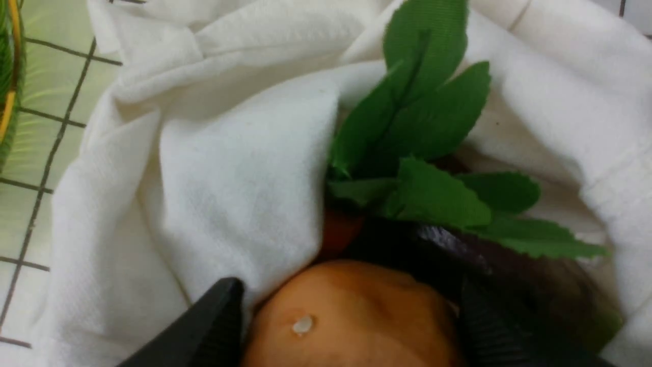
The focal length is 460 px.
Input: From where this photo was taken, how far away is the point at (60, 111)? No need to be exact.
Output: 0.24 metres
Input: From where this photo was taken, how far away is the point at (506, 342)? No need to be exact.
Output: 0.09 metres
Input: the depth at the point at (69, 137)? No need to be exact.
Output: 0.24 metres
